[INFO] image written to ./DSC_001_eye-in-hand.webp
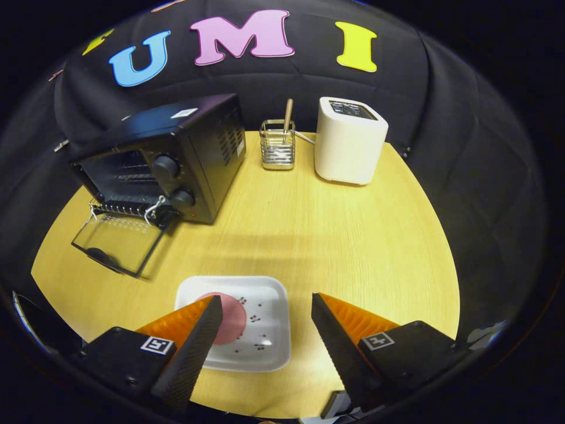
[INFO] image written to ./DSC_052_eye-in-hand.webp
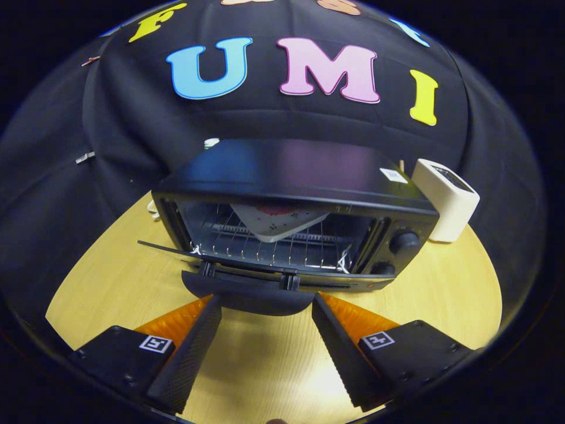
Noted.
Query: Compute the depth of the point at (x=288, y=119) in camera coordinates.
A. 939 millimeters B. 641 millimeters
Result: B.
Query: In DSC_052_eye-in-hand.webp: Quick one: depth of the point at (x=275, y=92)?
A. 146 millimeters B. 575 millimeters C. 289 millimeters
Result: B.
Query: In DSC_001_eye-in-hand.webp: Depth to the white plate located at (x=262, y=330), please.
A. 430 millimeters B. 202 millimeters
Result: B.
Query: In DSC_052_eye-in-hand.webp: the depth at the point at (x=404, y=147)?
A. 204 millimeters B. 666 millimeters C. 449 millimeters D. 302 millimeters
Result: B.
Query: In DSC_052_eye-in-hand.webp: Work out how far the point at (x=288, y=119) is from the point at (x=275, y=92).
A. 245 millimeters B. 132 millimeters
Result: B.
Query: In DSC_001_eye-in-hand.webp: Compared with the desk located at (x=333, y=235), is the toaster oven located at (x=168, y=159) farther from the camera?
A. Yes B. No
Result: B.
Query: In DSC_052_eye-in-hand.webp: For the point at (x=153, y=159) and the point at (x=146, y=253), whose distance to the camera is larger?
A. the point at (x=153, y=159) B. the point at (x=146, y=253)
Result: A.
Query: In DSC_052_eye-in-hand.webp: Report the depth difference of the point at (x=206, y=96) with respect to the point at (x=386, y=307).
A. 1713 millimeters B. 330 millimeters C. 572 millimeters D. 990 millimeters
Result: B.
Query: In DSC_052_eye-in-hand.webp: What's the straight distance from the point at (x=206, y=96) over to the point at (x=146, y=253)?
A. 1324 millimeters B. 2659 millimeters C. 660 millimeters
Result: C.
